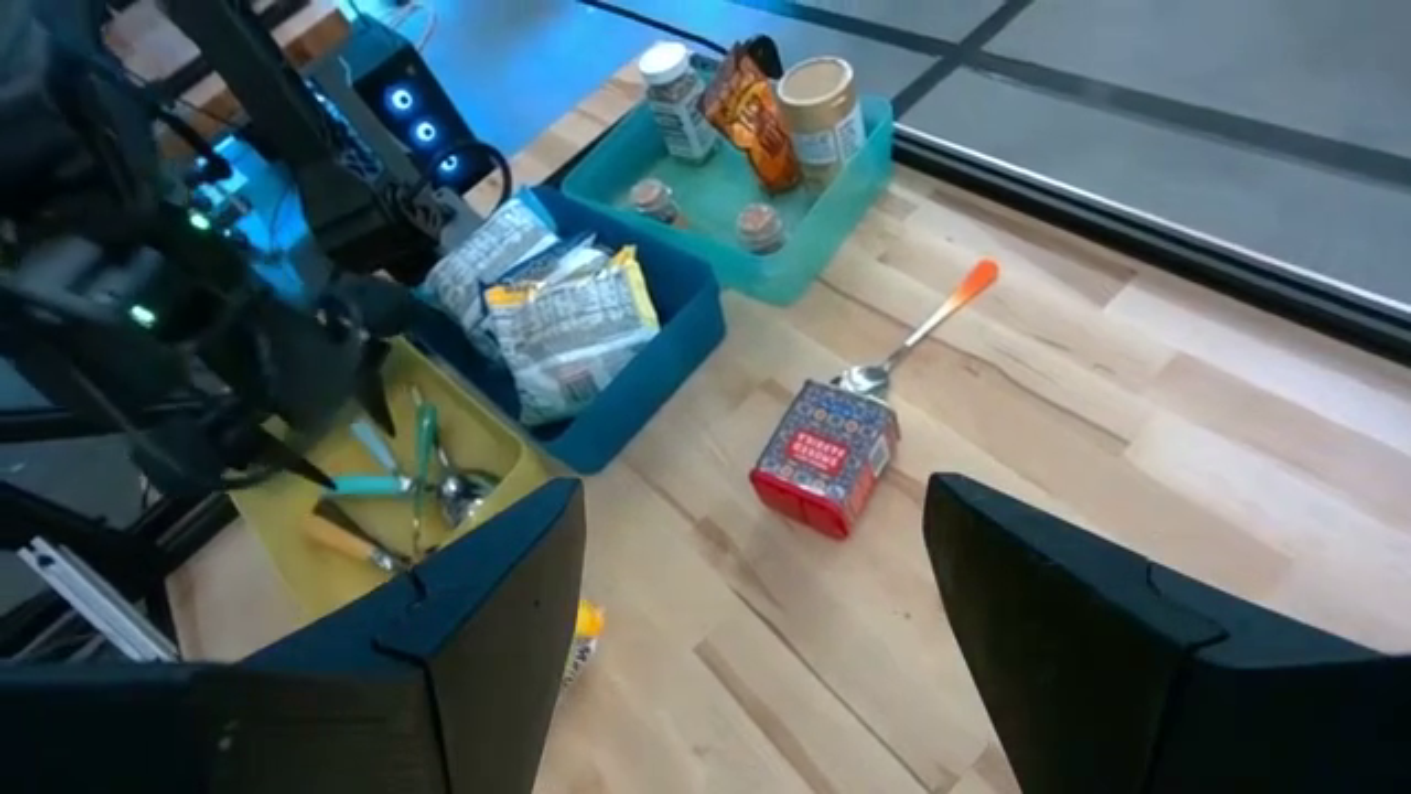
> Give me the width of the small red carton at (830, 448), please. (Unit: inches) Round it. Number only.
3
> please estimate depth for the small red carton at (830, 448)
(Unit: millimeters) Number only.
447
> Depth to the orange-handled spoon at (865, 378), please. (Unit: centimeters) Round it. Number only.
51
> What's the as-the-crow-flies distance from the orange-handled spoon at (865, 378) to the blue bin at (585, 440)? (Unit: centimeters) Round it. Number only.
20
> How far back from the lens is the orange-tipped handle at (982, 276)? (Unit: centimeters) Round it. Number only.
53
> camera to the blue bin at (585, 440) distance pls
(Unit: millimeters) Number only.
515
